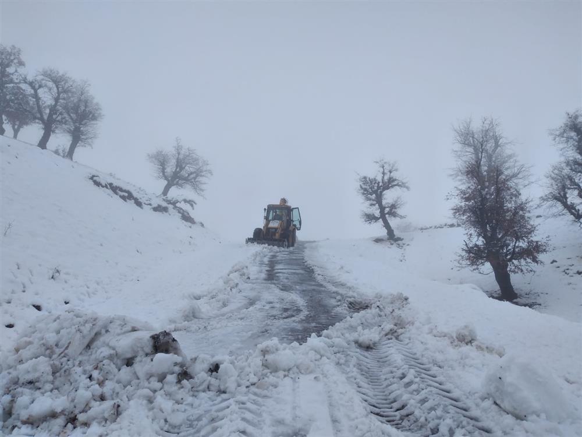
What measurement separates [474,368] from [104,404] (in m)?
4.34

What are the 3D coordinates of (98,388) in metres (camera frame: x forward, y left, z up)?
(2.97, 1.98, -1.75)

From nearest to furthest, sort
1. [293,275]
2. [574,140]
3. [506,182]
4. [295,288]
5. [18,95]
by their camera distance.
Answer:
1. [295,288]
2. [293,275]
3. [506,182]
4. [574,140]
5. [18,95]

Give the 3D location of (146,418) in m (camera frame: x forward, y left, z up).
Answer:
(2.73, 1.37, -1.88)

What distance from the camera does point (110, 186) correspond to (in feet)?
73.2

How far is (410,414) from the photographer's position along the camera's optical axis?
9.66ft

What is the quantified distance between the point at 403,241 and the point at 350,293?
71.8 feet

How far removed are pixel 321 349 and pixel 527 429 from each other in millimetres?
2279

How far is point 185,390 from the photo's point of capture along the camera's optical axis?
124 inches

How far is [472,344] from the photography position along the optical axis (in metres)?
4.54

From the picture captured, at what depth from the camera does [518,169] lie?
25484 mm

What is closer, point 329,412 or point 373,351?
point 329,412

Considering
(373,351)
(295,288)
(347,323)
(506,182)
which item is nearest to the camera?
(373,351)

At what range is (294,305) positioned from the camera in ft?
22.9

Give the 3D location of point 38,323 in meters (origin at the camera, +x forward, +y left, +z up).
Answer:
(4.26, 3.72, -1.54)

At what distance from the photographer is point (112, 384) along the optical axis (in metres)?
3.07

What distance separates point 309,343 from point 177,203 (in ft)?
101

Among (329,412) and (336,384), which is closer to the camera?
(329,412)

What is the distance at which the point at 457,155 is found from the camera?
29.1 metres

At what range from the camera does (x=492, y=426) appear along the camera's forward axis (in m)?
2.74

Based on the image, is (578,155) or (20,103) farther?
(20,103)

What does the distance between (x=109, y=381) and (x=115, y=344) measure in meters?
0.50

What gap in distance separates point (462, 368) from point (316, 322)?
8.60 ft
